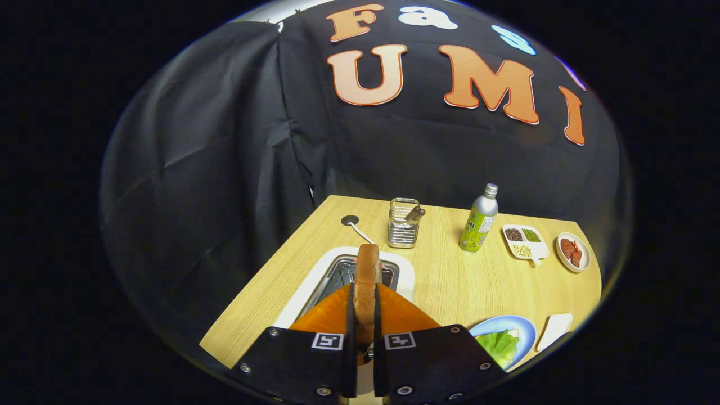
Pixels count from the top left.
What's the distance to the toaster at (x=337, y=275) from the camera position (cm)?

21.3

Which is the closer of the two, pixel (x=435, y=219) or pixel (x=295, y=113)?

pixel (x=435, y=219)

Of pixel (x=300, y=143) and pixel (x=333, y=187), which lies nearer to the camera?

pixel (x=300, y=143)

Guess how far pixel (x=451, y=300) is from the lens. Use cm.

29.7

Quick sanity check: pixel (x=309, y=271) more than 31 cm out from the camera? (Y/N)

Y

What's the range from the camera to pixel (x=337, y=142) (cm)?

76.5

